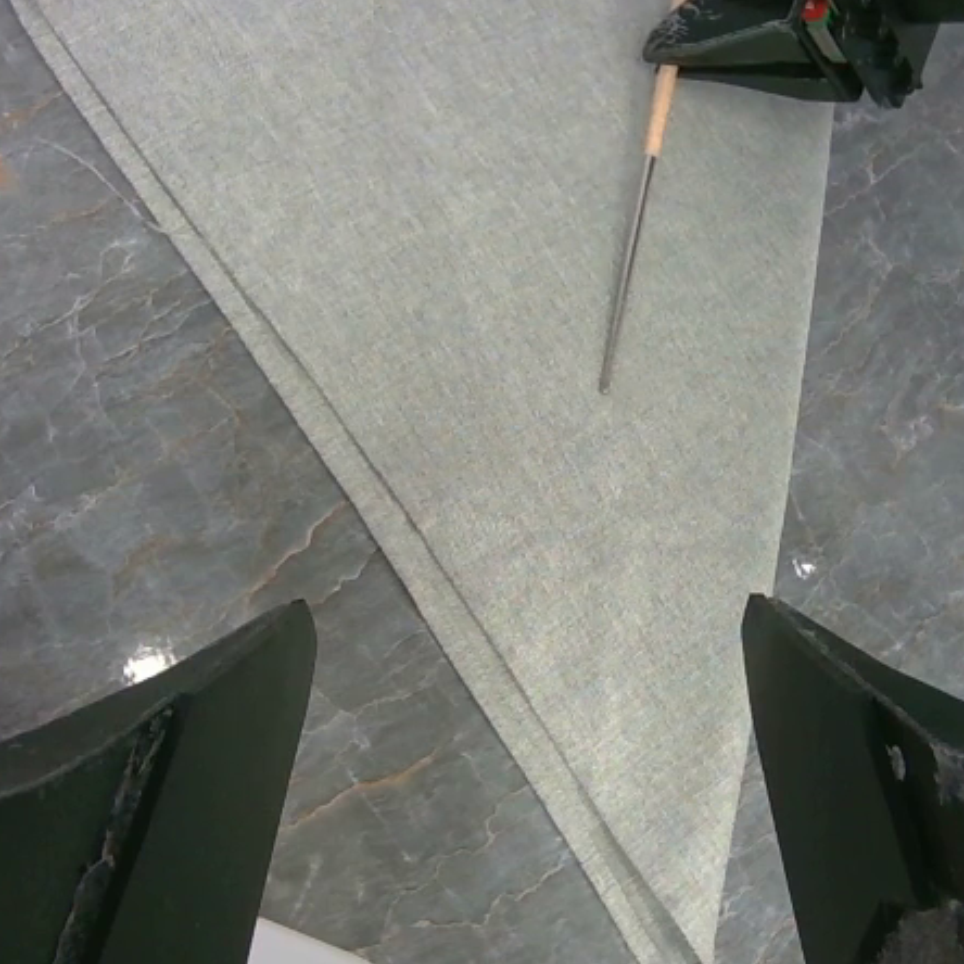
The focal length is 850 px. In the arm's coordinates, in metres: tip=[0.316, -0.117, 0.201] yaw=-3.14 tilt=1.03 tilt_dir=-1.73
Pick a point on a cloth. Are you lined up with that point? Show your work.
Cloth: pixel (389, 176)
Going straight down, the gripper lands at: (403, 625)
Error right in the image: about -0.010 m
Error up in the image: about 0.180 m
Image right, in the arm's axes = (cos(yaw), sin(yaw)) = (cos(-3.14), sin(-3.14)) = (-1.000, -0.002)
Image up, in the arm's axes = (-sin(yaw), cos(yaw)) = (0.002, -1.000)
Move = error right * image right + error up * image up = -0.010 * (-1.000, -0.002) + 0.180 * (0.002, -1.000) = (0.010, -0.180) m
Goal = tip + move = (0.316, -0.117) + (0.010, -0.180) = (0.326, -0.297) m
Length of the move = sqrt(0.010^2 + (-0.180)^2) = 0.180 m
Lined up (within 0.02 m)? 0.180 >= 0.02, so no
